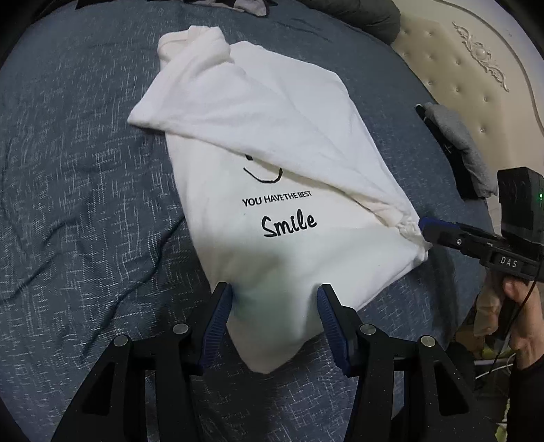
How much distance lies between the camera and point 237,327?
0.127 metres

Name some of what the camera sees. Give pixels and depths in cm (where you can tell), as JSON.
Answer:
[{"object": "cream padded headboard", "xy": [481, 81]}, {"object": "white T-shirt", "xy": [273, 160], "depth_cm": 16.1}, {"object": "grey garment", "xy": [460, 147]}, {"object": "dark blue bedspread", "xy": [72, 188]}]

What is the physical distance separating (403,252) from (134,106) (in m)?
0.284

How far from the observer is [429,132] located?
16.81 inches

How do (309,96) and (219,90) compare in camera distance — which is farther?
(309,96)

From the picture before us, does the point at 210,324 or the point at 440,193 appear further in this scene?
the point at 440,193

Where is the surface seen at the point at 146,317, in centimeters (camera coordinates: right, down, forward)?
(-8.3, 6.2, 11.3)

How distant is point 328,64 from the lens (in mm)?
313

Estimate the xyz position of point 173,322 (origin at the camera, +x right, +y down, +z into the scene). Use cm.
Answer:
(-6.6, 6.7, 12.0)

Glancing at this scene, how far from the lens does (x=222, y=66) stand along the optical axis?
0.163m

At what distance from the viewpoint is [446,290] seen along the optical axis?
9.52 inches

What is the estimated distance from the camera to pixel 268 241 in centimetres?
14.3

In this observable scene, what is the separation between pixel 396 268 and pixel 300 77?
25.3 centimetres

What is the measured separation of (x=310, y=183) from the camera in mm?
175

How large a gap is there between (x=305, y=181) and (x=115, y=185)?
0.152m

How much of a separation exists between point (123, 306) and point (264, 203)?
0.405 feet

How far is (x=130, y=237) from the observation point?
12.5cm

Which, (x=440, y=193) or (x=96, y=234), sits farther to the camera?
(x=440, y=193)
